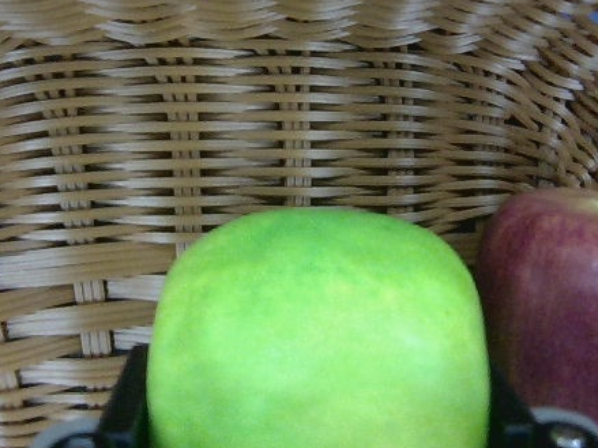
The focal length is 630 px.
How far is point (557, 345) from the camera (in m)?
0.153
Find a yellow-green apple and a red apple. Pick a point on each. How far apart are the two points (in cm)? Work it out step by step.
Yellow-green apple: pixel (320, 331), depth ≈ 13.0 cm
Red apple: pixel (583, 267), depth ≈ 15.2 cm
Gap across the image ≈ 6.6 cm
Depth gap = 15.2 - 13.0 = 2.2 cm
Distance = sqrt(gap across the image^2 + depth gap^2) = sqrt(6.6^2 + 2.2^2) = 7.0 cm
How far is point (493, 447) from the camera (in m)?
0.128
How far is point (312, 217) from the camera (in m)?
0.148
